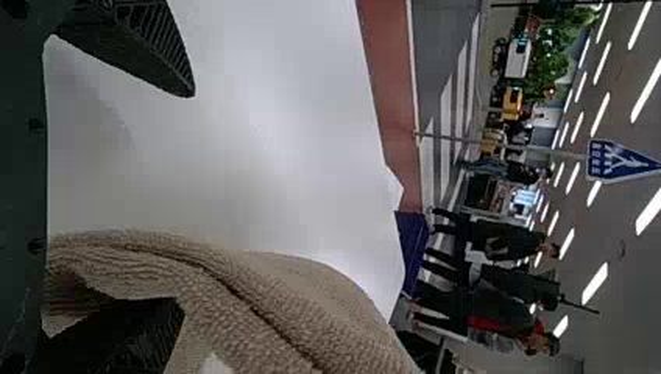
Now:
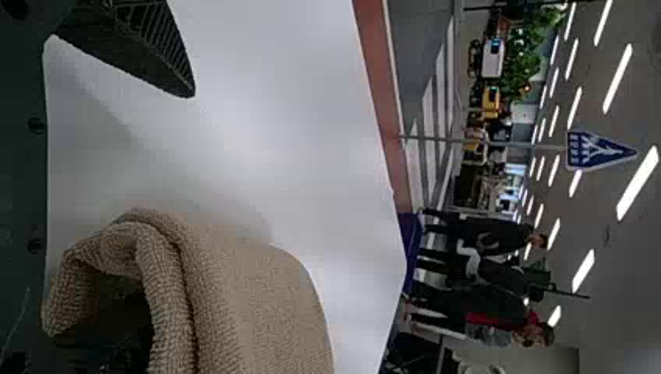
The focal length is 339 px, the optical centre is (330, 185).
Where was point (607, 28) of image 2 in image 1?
[643, 32]
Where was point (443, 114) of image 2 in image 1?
[461, 113]
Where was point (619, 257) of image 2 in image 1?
[634, 273]
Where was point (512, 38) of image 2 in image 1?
[540, 37]
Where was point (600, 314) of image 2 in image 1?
[609, 329]
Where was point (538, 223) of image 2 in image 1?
[551, 232]
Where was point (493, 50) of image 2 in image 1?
[519, 49]
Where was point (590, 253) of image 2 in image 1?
[603, 266]
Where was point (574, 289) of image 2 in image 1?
[584, 301]
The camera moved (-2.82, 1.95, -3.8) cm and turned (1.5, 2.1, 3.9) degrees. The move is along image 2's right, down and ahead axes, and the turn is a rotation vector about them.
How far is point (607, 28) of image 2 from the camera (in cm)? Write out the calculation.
Match in image 1: (643, 32)
Lens distortion: small
Corrected for the turn = (643, 32) rotated by (-1.5, -2.1, -3.9) degrees = (607, 28)
Shift in x = 607 - 607 = 0 px, too small to triangulate
Depth ≈ 553.7 cm
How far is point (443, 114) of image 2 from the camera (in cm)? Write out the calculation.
Match in image 1: (461, 113)
Lens distortion: small
Corrected for the turn = (461, 113) rotated by (-1.5, -2.1, -3.9) degrees = (441, 115)
Shift in x = 441 - 443 = -2 px, too small to triangulate
Depth ≈ 547.3 cm
